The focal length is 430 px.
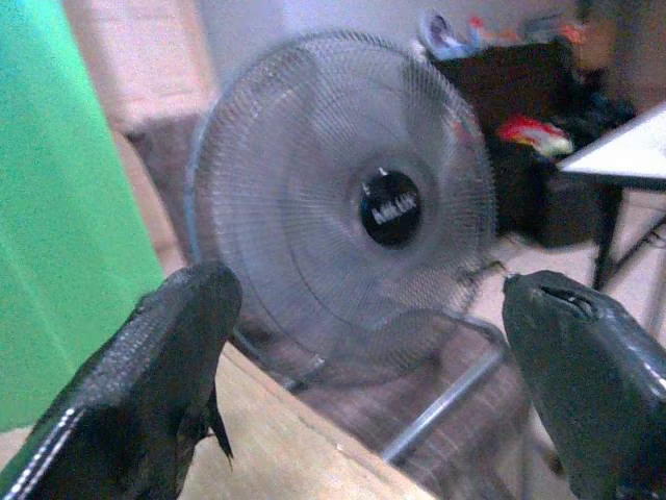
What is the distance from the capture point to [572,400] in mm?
73

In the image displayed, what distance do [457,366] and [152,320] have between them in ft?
2.01

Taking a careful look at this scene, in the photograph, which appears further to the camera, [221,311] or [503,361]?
[503,361]

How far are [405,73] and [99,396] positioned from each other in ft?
1.61

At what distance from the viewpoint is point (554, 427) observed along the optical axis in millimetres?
79

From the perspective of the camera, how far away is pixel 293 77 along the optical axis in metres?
0.42

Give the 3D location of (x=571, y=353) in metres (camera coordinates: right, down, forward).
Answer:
(0.041, 0.018, 0.073)

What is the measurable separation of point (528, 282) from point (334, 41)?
1.398ft

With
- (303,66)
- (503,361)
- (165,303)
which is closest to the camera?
(165,303)

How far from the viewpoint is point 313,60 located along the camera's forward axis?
43.2 cm

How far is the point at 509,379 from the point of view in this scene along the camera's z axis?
0.61m

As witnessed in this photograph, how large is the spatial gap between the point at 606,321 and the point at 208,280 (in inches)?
2.60

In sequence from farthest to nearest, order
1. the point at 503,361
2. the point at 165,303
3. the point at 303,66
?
1. the point at 503,361
2. the point at 303,66
3. the point at 165,303

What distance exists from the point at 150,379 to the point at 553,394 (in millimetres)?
71

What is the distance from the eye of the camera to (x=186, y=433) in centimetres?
6.6

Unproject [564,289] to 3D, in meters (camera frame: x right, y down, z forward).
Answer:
(0.042, 0.008, 0.079)

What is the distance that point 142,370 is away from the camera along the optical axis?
0.06 metres

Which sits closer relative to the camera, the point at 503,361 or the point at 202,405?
the point at 202,405

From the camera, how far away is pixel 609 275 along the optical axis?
0.67 meters

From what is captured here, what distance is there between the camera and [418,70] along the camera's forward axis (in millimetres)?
491

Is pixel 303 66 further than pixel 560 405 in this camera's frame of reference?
Yes

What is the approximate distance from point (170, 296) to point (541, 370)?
7.0 cm

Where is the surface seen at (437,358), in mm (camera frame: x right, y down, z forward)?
(148, 162, 626)
